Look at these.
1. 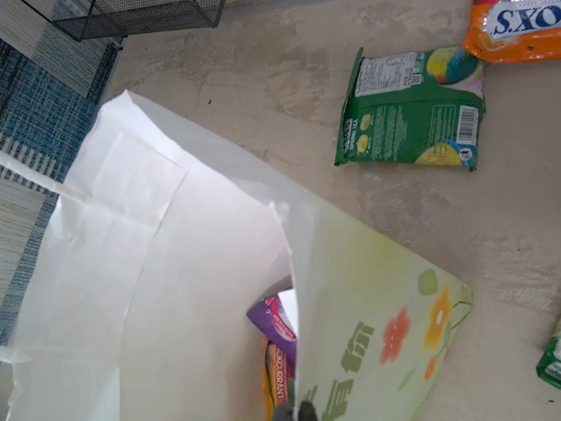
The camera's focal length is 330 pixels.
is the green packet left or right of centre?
Right.
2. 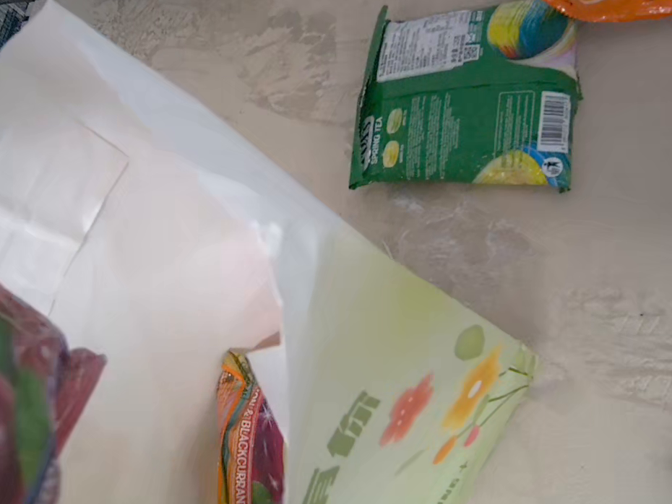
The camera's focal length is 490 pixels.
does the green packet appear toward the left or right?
Right.
